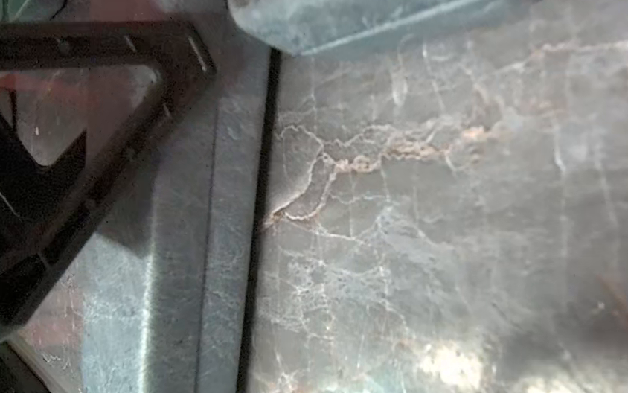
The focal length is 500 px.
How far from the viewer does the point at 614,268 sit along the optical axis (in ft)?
0.285

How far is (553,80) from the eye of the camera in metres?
0.097

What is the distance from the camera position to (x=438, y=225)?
0.117m

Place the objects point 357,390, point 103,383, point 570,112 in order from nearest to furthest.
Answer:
point 570,112 → point 357,390 → point 103,383

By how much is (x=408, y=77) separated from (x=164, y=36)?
0.068 metres

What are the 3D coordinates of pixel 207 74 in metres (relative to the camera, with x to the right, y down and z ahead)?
(-0.029, -0.031, 0.150)

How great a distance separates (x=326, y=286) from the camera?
0.486ft

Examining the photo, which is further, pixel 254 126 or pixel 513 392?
pixel 254 126

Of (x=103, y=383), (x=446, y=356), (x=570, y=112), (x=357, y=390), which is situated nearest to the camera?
(x=570, y=112)

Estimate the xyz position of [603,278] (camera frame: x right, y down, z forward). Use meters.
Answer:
(0.055, 0.014, 0.088)

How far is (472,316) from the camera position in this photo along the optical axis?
11.0cm

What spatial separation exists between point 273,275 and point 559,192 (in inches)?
3.89

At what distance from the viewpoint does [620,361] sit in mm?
85

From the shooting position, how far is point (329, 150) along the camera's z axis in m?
0.147

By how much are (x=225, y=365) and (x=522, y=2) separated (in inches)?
5.47

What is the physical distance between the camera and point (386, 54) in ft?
0.429

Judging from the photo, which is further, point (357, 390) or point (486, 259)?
point (357, 390)

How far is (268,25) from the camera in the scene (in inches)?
4.58

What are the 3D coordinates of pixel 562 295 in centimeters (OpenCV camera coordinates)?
(5.0, 1.9, 9.4)

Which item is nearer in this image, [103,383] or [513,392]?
[513,392]

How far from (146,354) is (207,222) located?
1.71 inches
